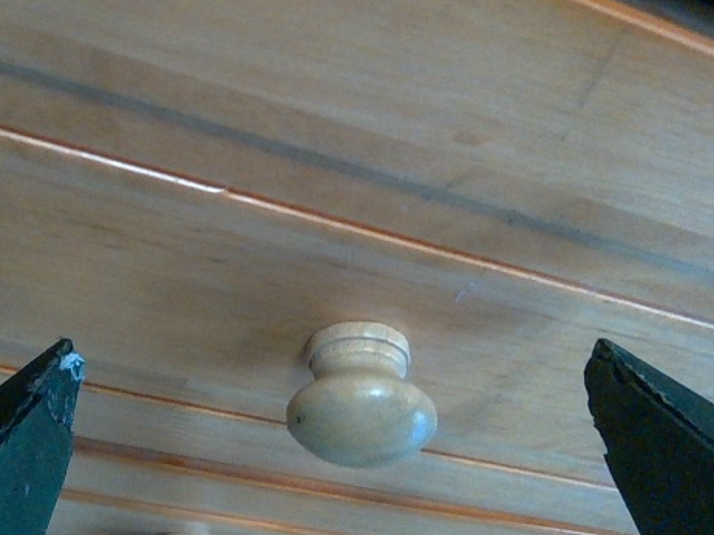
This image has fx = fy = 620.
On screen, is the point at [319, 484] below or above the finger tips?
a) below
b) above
a
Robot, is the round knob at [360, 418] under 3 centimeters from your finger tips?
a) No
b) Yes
b
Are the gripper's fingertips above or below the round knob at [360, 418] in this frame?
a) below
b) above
b
